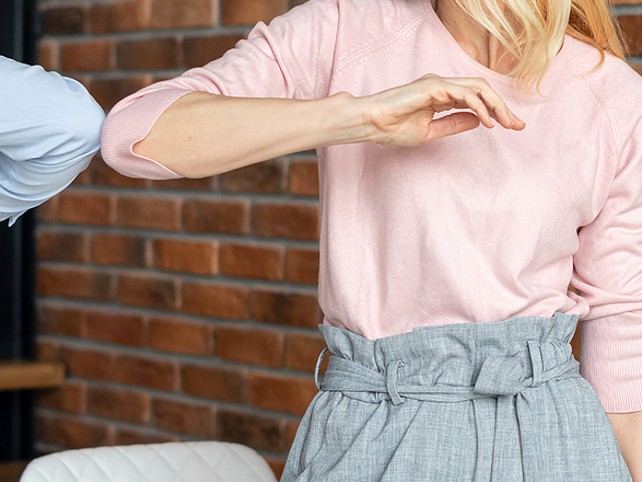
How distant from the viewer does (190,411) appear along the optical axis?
3.23 meters

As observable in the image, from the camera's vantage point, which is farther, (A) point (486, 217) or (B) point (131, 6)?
(B) point (131, 6)

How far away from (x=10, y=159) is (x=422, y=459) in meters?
0.54

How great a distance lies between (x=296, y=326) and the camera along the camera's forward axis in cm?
301

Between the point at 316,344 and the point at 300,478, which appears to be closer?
the point at 300,478

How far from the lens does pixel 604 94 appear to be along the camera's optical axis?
173 cm

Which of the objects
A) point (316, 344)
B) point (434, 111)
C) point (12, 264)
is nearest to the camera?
point (434, 111)

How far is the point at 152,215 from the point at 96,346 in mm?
346

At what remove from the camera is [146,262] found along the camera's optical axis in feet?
10.9

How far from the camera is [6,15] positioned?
3.51 metres

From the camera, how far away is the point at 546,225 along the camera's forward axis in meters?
1.69

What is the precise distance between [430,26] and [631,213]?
0.95ft

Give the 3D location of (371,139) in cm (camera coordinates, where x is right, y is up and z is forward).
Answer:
(5, 10, 158)

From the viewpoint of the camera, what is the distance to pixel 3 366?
11.4 feet

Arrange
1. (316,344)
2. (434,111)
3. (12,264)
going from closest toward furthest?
(434,111)
(316,344)
(12,264)

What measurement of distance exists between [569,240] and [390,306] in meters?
0.20

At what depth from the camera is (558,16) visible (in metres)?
1.68

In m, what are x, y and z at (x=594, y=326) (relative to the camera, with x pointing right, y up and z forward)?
(0.29, -0.09, 1.77)

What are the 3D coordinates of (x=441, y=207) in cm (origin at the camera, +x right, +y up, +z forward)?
(12, 3, 167)

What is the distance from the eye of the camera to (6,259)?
139 inches

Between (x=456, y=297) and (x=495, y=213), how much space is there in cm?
10

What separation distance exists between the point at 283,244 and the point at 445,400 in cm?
139

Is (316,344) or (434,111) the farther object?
(316,344)
